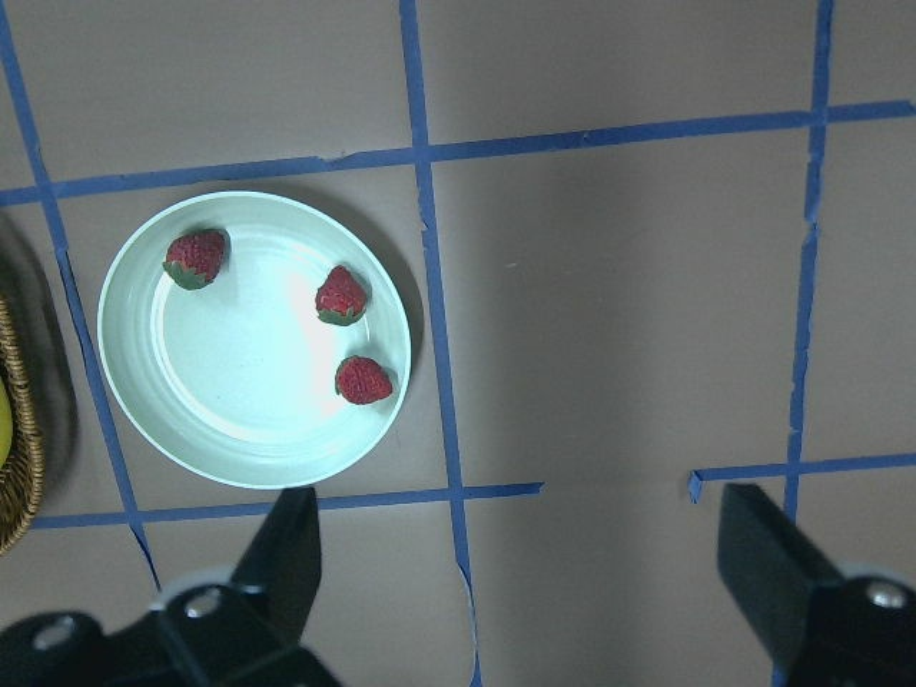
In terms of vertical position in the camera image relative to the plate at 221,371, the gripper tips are further down.
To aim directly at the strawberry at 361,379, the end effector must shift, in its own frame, down.
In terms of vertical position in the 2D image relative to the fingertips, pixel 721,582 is further down.
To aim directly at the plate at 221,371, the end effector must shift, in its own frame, down.
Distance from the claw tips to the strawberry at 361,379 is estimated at 27.2 cm.
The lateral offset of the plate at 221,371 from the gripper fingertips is 18.3 cm left.
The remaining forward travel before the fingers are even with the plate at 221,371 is 28.1 cm.
